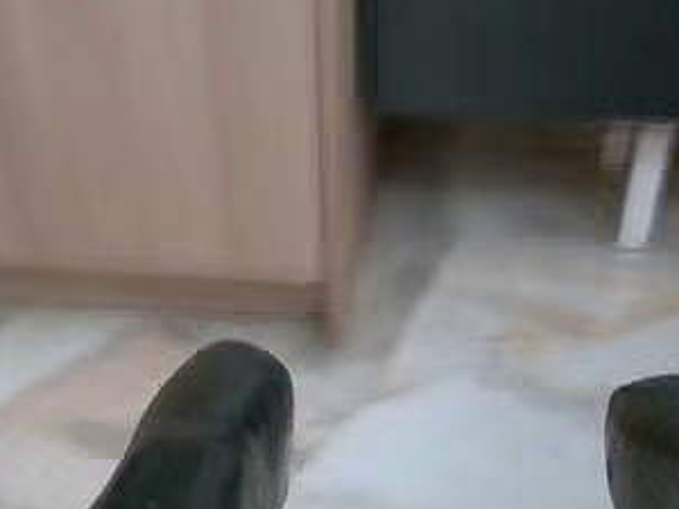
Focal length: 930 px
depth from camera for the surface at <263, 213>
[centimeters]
approximately 97.4 cm
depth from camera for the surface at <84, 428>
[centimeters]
approximately 94.8 cm
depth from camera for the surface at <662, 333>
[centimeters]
approximately 108.9 cm
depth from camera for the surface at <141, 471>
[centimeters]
approximately 7.0 cm
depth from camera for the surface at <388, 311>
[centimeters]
approximately 113.3 cm
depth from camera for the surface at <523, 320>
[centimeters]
approximately 111.4 cm
